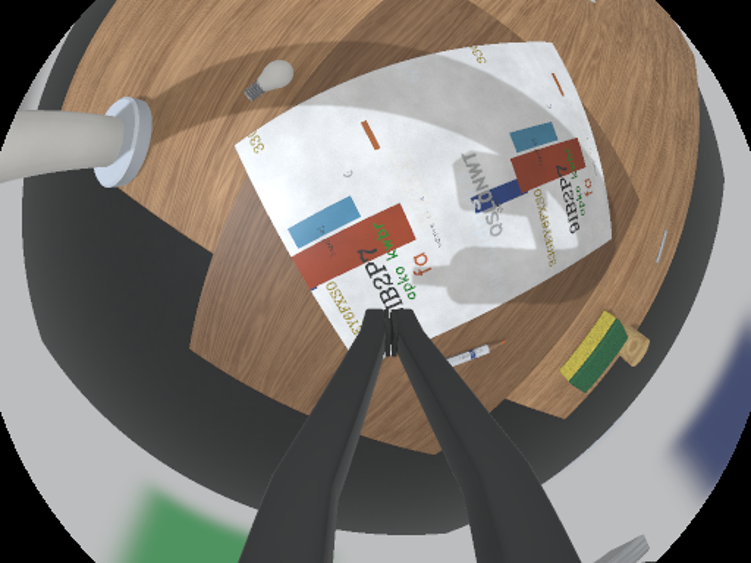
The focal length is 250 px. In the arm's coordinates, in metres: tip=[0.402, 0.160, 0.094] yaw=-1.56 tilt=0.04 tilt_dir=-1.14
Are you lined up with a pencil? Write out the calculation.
Pencil: pixel (473, 354)
Spot straight below the gripper: (381, 277)
Error right in the image ~ 0.083 m
Error up in the image ~ -0.070 m
Image right, in the arm's axes = (cos(yaw), sin(yaw)) = (cos(-1.56), sin(-1.56)) = (0.011, -1.000)
Image up, in the arm's axes = (-sin(yaw), cos(yaw)) = (1.000, 0.011)
Move = error right * image right + error up * image up = 0.083 * (0.011, -1.000) + (-0.070) * (1.000, 0.011) = (-0.069, -0.084) m
New position = tip + move = (0.402, 0.160) + (-0.069, -0.084) = (0.333, 0.076) m
Distance to move = sqrt((-0.069)**2 + (-0.084)**2) = 0.109 m
Lined up (within 0.02 m)? 0.109 >= 0.02, so no
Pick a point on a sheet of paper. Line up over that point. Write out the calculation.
Sheet of paper: pixel (434, 185)
Spot straight below the gripper: (381, 277)
Error right in the image ~ 0.037 m
Error up in the image ~ 0.069 m
Image right, in the arm's axes = (cos(yaw), sin(yaw)) = (cos(-1.56), sin(-1.56)) = (0.011, -1.000)
Image up, in the arm's axes = (-sin(yaw), cos(yaw)) = (1.000, 0.011)
Move = error right * image right + error up * image up = 0.037 * (0.011, -1.000) + 0.069 * (1.000, 0.011) = (0.069, -0.036) m
New position = tip + move = (0.402, 0.160) + (0.069, -0.036) = (0.471, 0.124) m
Distance to move = sqrt(0.069**2 + (-0.036)**2) = 0.078 m
Lined up before the move (within 0.02 m)? 0.078 >= 0.02, so no
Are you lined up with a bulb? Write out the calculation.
Bulb: pixel (270, 78)
Spot straight below the gripper: (381, 277)
Error right in the image ~ -0.074 m
Error up in the image ~ 0.145 m
Image right, in the arm's axes = (cos(yaw), sin(yaw)) = (cos(-1.56), sin(-1.56)) = (0.011, -1.000)
Image up, in the arm's axes = (-sin(yaw), cos(yaw)) = (1.000, 0.011)
Move = error right * image right + error up * image up = -0.074 * (0.011, -1.000) + 0.145 * (1.000, 0.011) = (0.144, 0.076) m
New position = tip + move = (0.402, 0.160) + (0.144, 0.076) = (0.546, 0.236) m
Distance to move = sqrt(0.144**2 + 0.076**2) = 0.163 m
Lined up (within 0.02 m)? 0.163 >= 0.02, so no
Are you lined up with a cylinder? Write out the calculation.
Cylinder: pixel (634, 346)
Spot straight below the gripper: (381, 277)
Error right in the image ~ 0.347 m
Error up in the image ~ -0.086 m
Image right, in the arm's axes = (cos(yaw), sin(yaw)) = (cos(-1.56), sin(-1.56)) = (0.011, -1.000)
Image up, in the arm's axes = (-sin(yaw), cos(yaw)) = (1.000, 0.011)
Move = error right * image right + error up * image up = 0.347 * (0.011, -1.000) + (-0.086) * (1.000, 0.011) = (-0.082, -0.348) m
New position = tip + move = (0.402, 0.160) + (-0.082, -0.348) = (0.320, -0.188) m
Distance to move = sqrt((-0.082)**2 + (-0.348)**2) = 0.358 m
Lined up (within 0.02 m)? 0.358 >= 0.02, so no
